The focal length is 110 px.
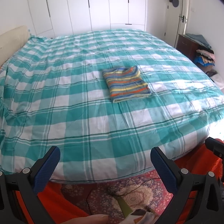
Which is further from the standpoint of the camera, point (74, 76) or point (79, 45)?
point (79, 45)

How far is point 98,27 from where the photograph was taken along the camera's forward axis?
5.707ft

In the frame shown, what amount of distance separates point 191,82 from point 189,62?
361 mm

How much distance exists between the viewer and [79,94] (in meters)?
0.53

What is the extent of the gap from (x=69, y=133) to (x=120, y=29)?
163.8 cm

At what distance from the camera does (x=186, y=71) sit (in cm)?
64.6

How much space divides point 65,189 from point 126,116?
682 millimetres

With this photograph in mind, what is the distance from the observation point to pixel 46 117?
1.451 ft

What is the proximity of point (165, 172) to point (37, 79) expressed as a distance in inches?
32.07

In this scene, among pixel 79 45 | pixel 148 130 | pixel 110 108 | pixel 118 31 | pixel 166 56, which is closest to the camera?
pixel 148 130

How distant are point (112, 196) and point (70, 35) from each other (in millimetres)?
1923

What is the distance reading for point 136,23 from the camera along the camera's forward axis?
5.755 ft

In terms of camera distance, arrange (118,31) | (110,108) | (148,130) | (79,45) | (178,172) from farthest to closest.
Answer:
1. (118,31)
2. (79,45)
3. (110,108)
4. (148,130)
5. (178,172)

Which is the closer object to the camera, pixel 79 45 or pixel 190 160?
pixel 190 160

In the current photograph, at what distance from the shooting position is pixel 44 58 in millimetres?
801

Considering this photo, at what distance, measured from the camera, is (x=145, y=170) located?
334mm

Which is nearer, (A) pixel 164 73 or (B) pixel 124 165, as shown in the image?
(B) pixel 124 165

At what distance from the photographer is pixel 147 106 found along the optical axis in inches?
18.09

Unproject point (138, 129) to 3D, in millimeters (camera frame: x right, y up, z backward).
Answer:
(97, -64, -393)

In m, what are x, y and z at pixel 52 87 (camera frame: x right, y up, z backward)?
(-0.340, 0.145, -0.560)

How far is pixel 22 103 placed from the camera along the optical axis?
48.3 cm

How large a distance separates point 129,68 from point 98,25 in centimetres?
186.5

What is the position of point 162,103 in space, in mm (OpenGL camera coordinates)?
(235, 42, -471)
